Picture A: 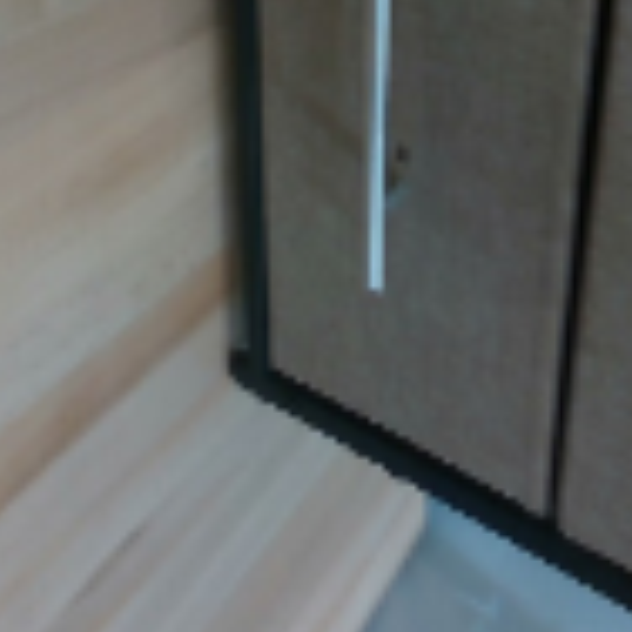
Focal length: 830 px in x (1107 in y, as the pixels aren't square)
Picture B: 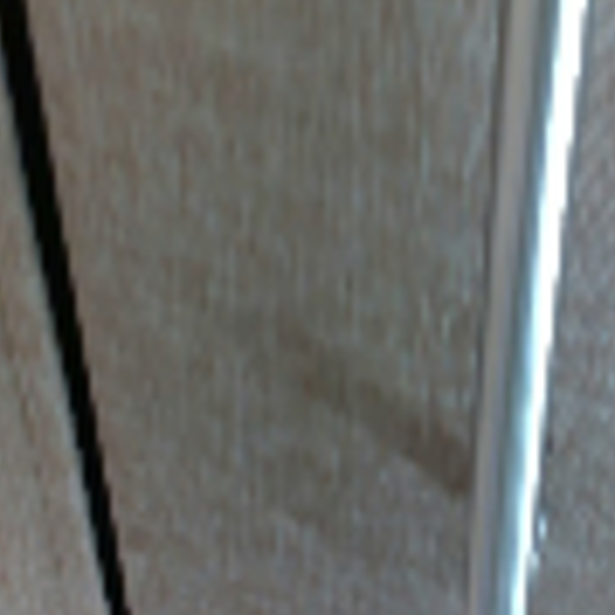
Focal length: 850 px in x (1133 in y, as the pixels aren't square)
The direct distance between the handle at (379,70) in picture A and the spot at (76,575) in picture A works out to 11.4 in.
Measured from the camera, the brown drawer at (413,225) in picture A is 18.6 in away.
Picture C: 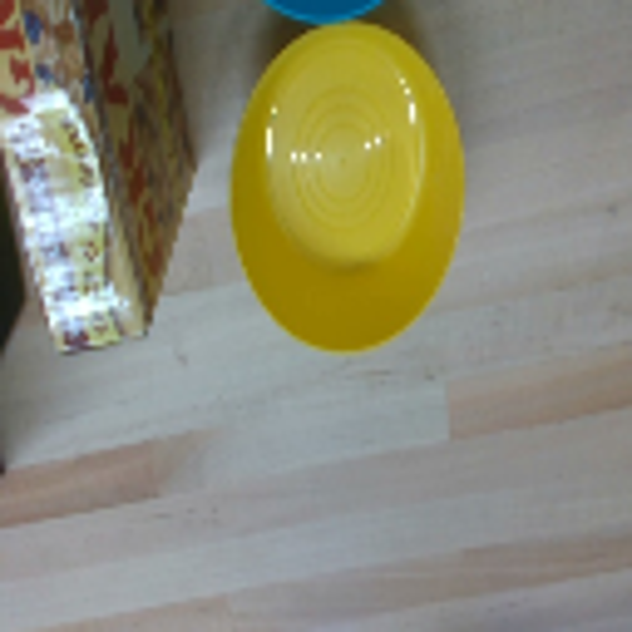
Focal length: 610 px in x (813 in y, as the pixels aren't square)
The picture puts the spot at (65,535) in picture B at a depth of 9.4 in.
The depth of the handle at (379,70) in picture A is 17.6 in.
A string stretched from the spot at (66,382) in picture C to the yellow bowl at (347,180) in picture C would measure 7.8 in.
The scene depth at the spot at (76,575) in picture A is 20.0 in.
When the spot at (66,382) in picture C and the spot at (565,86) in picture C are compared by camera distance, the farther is the spot at (66,382) in picture C.
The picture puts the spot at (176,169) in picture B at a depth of 7.0 in.
